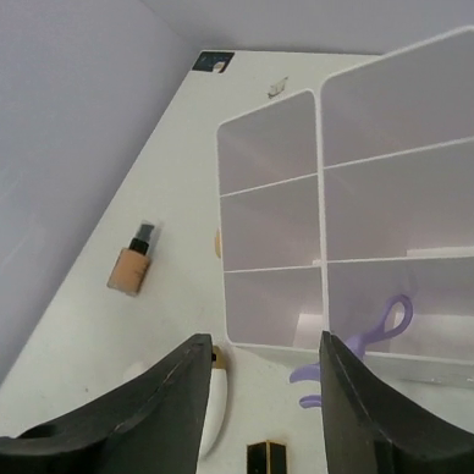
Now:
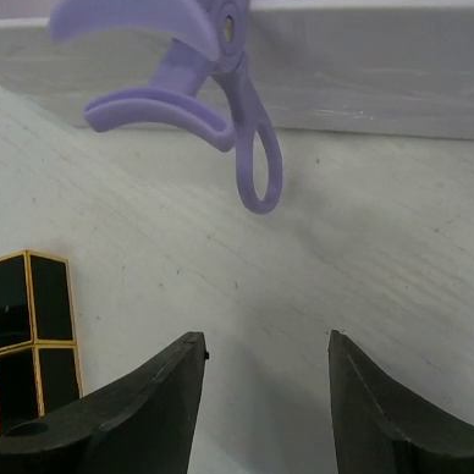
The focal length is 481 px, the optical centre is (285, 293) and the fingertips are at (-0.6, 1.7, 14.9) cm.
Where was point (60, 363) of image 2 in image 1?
out of view
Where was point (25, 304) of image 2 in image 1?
[265, 469]
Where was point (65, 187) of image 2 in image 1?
[287, 402]
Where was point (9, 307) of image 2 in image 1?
[257, 469]
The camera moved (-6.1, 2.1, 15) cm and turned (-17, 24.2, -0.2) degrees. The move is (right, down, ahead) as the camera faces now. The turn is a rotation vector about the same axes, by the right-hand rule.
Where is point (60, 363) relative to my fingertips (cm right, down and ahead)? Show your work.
Same point in image 1: out of view, so can't triangulate
Depth by eye ≈ 18.5 cm
Right of the camera = (x − centre x) × depth / focal length = (60 − 285) × 18.5 / 481 = -8.7 cm
Down from the camera = (y − centre y) × depth / focal length = (363 − 293) × 18.5 / 481 = 2.7 cm
From the fingertips = (right, down, depth) − fingertips = (-8.7, 2.7, 18.5) − (-0.6, 1.7, 14.9) = (-8.1, 1.0, 3.6) cm
Is that point where the fingertips would close? no
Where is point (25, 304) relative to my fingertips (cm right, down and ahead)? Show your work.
Same point in image 1: (265, 469)
Lens distortion: small, but the shift is too small to rely on once the turn is undone
Depth by eye ≈ 18.1 cm
Right of the camera = (x − centre x) × depth / focal length = (25 − 285) × 18.1 / 481 = -9.8 cm
Down from the camera = (y − centre y) × depth / focal length = (304 − 293) × 18.1 / 481 = 0.4 cm
From the fingertips = (right, down, depth) − fingertips = (-9.8, 0.4, 18.1) − (-0.6, 1.7, 14.9) = (-9.2, -1.3, 3.2) cm
Is that point where the fingertips would close? no
